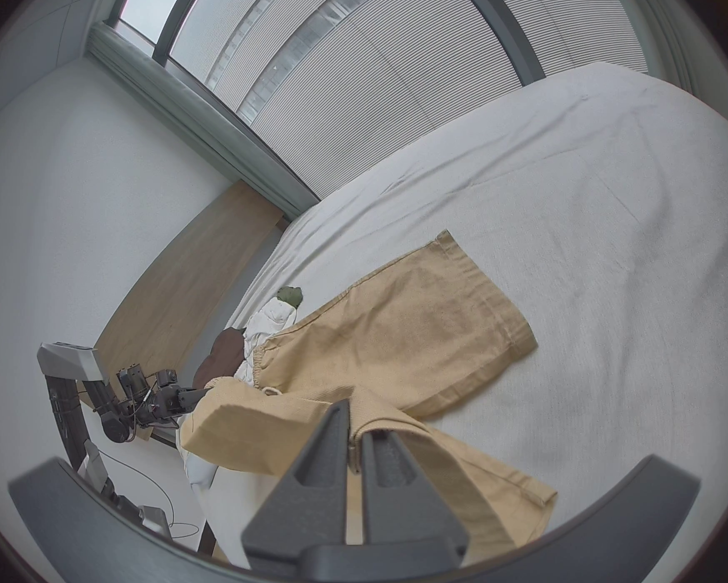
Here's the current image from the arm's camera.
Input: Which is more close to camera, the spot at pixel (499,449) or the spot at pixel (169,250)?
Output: spot at pixel (499,449)
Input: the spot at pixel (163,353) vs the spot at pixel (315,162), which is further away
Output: spot at pixel (315,162)
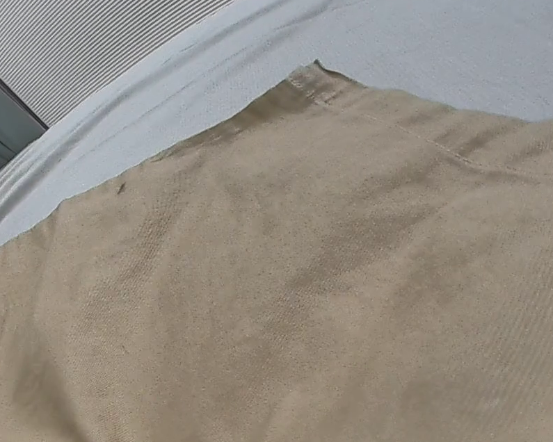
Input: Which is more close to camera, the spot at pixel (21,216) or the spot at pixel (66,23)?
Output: spot at pixel (21,216)
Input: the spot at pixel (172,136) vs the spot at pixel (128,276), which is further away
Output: spot at pixel (172,136)
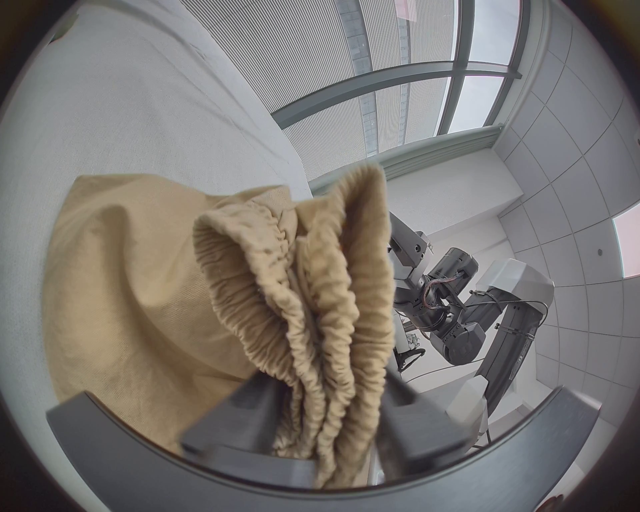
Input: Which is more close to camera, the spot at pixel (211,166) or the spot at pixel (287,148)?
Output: spot at pixel (211,166)
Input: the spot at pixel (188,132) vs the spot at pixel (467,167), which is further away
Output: spot at pixel (467,167)
